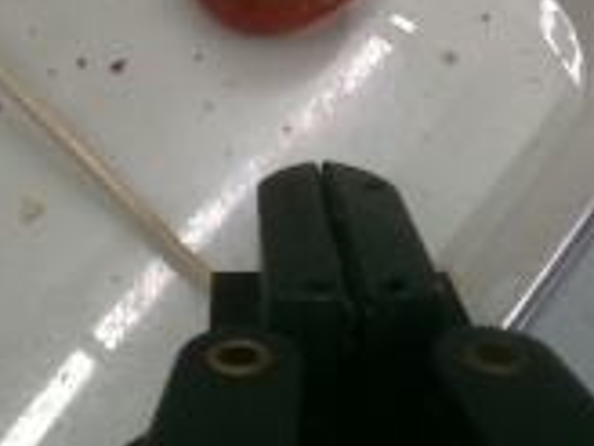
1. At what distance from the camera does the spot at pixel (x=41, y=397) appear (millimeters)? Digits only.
105
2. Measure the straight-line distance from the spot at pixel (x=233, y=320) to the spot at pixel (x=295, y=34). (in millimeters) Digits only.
62
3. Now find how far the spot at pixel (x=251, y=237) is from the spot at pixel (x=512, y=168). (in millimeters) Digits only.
42
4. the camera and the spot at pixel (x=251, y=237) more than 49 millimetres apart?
yep
